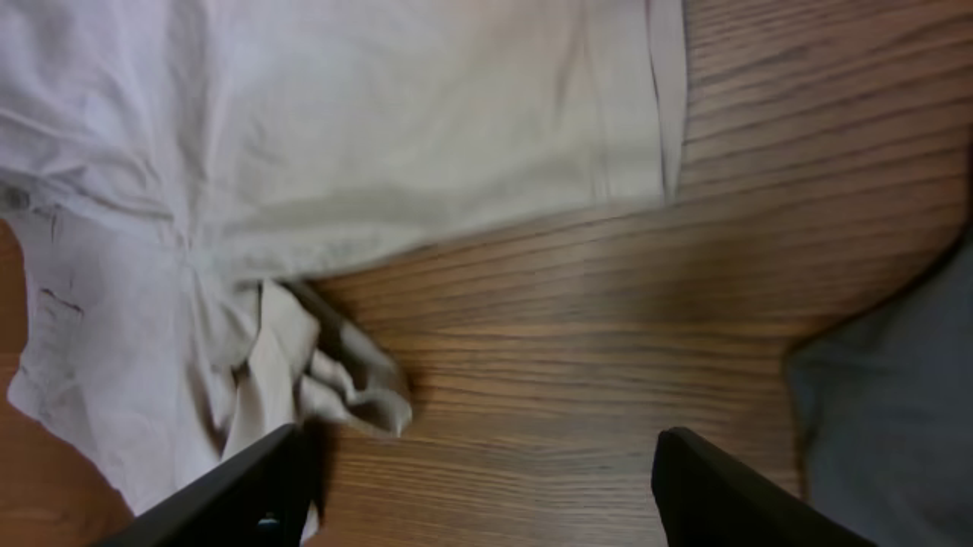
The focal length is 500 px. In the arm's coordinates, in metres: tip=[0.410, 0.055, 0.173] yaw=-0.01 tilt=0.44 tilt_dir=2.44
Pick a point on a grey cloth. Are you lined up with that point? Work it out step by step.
Grey cloth: pixel (879, 377)
Going straight down, the gripper lands at: (598, 288)
Gap right in the picture ≈ 0.120 m
Gap up in the picture ≈ -0.026 m
Picture right, in the arm's axes = (cos(yaw), sin(yaw)) = (cos(-0.01), sin(-0.01)) = (1.000, -0.010)
Picture up, in the arm's axes = (-sin(yaw), cos(yaw)) = (0.010, 1.000)
Move = gap right * picture right + gap up * picture up = 0.120 * (1.000, -0.010) + (-0.026) * (0.010, 1.000) = (0.120, -0.027) m
New position = tip + move = (0.410, 0.055) + (0.120, -0.027) = (0.530, 0.028) m
Length of the move = sqrt(0.120^2 + (-0.027)^2) = 0.123 m
Lined up (within 0.02 m)? 0.123 >= 0.02, so no
